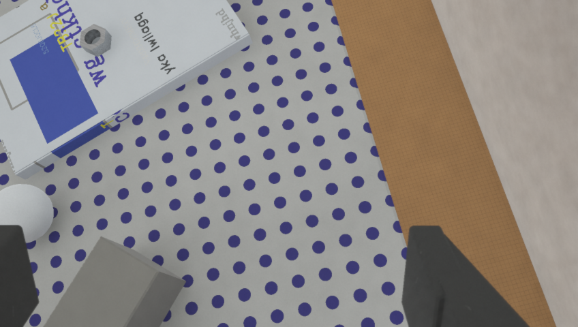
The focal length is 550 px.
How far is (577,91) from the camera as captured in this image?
745 mm

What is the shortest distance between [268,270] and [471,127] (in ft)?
3.271

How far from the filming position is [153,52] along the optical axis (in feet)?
1.323

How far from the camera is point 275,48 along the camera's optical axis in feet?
1.322

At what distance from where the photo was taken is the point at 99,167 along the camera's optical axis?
1.292 feet

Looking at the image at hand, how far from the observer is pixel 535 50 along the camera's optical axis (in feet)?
2.764

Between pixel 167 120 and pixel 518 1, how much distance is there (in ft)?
2.216

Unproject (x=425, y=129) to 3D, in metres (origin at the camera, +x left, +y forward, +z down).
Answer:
(-0.312, 1.257, -0.078)

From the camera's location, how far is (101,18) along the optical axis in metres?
0.420

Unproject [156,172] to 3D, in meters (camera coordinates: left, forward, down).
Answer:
(0.093, 0.386, 0.006)

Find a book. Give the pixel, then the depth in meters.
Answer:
[108, 86], 0.400 meters

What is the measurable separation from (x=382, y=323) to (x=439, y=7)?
1.122 m

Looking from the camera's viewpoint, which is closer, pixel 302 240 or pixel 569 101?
pixel 302 240

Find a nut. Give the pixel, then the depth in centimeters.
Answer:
[91,36], 41.1 centimeters

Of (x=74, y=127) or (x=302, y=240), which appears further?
(x=74, y=127)

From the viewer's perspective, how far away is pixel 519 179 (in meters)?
1.069

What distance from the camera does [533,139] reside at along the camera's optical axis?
94.6 cm

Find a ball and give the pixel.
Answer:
(26,210)

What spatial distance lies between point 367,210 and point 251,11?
0.578ft

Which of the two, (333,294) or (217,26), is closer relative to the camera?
(333,294)
